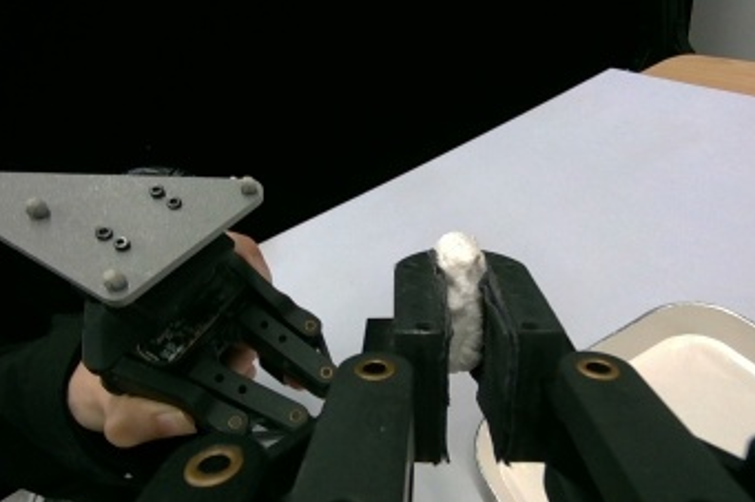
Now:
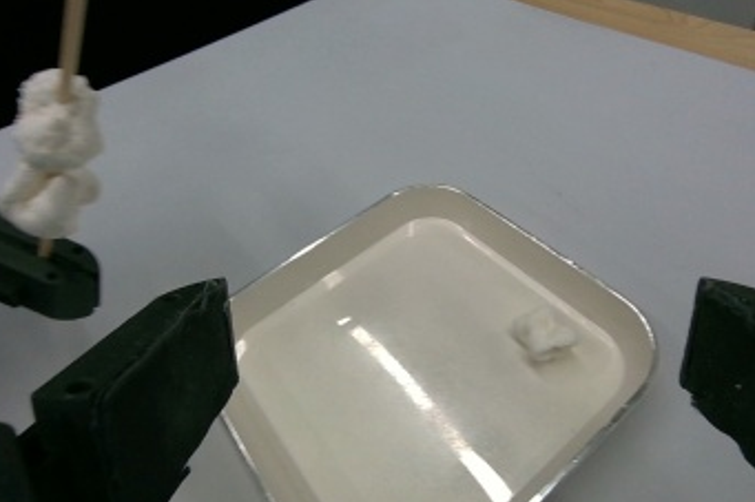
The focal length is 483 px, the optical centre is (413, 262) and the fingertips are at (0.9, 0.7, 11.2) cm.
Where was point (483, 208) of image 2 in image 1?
out of view
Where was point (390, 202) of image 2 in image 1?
[654, 317]
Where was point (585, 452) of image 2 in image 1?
out of view
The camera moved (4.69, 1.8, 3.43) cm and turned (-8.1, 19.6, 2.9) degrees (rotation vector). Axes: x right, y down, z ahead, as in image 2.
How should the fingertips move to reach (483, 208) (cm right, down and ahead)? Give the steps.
Match in image 1: out of view, so can't triangulate
Estimated depth: about 23.8 cm
Right of the camera = (x - centre x) * depth / focal length = (483 - 413) * 23.8 / 483 = 3.4 cm
Down from the camera = (y - centre y) * depth / focal length = (208 - 262) * 23.8 / 483 = -2.7 cm
From the fingertips = (right, down, depth) - fingertips = (3.4, -2.7, 23.8) - (0.9, 0.7, 11.2) = (2.5, -3.4, 12.6) cm
Would closing now pinch that exact spot? no
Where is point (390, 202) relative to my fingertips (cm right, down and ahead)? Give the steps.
Match in image 1: (654, 317)
Lens distortion: small
With the camera's turn undone = (654, 317) rotated by (8.1, -19.6, -2.9) degrees = (471, 239)
Shift in x = 471 - 390 = 81 px
Pixels from centre = 471 - 413 = 58 px
Depth = (focal length * move right - pixels from centre * move ahead) / shift = (483 * 4.69 - 58 * 3.43) / 81 = (2265.27 - 198.94) / 81 = 2066.33 / 81 = 25.5 cm
Right of the camera = (x - centre x) * depth / focal length = (390 - 413) * 25.5 / 483 = -1.2 cm
Down from the camera = (y - centre y) * depth / focal length = (202 - 262) * 25.5 / 483 = -3.2 cm
From the fingertips = (right, down, depth) - fingertips = (-1.2, -3.2, 25.5) - (0.9, 0.7, 11.2) = (-2.1, -3.9, 14.3) cm
Would closing now pinch that exact spot? no
